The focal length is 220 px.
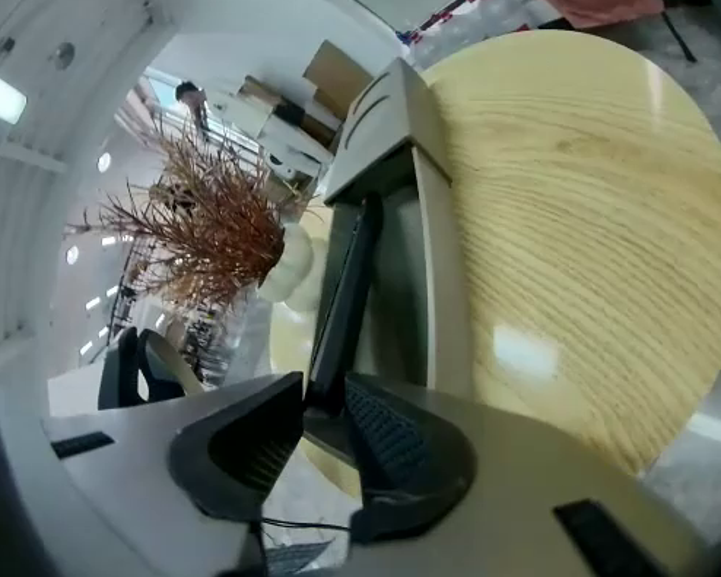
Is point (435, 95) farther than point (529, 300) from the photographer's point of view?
Yes

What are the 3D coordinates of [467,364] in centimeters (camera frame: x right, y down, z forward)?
(6.4, 4.5, 12.6)

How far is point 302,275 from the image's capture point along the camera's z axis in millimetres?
250

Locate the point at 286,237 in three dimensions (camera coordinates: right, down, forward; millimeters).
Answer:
(-82, -57, 234)

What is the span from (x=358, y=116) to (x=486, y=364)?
0.31 meters

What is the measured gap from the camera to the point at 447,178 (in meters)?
0.18

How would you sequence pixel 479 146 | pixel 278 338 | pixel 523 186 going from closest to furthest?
pixel 523 186 → pixel 479 146 → pixel 278 338

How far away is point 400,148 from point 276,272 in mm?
177

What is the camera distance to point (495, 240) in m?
0.14

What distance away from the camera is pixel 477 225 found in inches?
6.17

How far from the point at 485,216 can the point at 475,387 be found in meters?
0.12

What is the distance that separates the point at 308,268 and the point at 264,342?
8.298ft

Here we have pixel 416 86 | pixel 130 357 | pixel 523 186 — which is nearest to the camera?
pixel 130 357

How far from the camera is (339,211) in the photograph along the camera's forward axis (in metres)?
0.23

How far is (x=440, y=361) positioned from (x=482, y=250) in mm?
90

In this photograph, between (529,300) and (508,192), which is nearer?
(529,300)

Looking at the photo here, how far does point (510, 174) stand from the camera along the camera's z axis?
0.472 feet

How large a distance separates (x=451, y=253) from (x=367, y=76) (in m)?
2.35

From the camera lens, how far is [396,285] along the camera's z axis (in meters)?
0.18

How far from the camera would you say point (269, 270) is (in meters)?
0.23

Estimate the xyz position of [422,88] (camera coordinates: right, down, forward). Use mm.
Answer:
(91, -255, 223)

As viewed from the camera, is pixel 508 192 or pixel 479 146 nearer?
pixel 508 192

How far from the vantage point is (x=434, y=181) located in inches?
6.08
